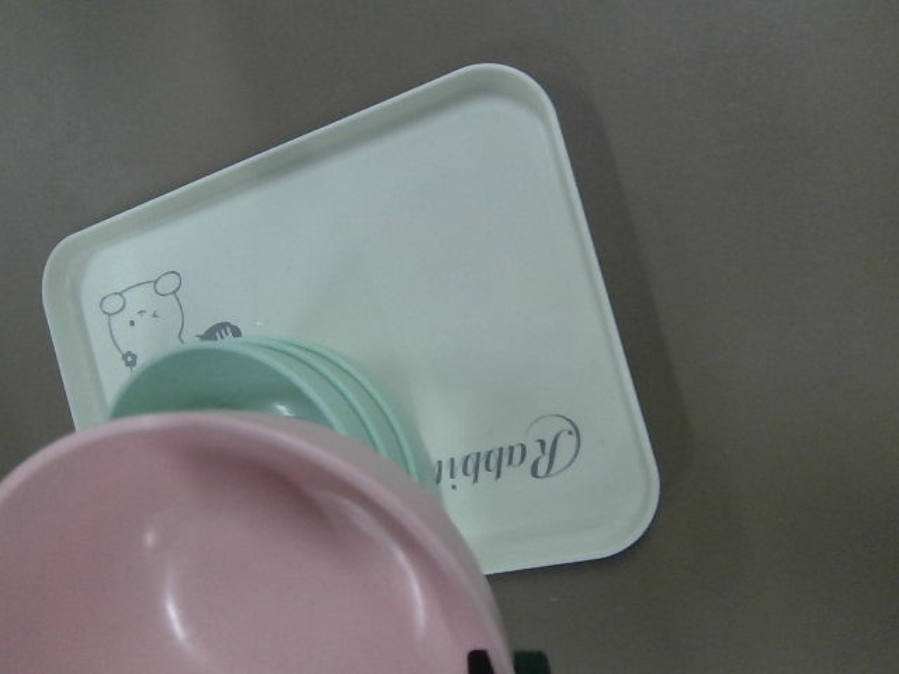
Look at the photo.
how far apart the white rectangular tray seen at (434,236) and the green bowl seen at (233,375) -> ~4.3in
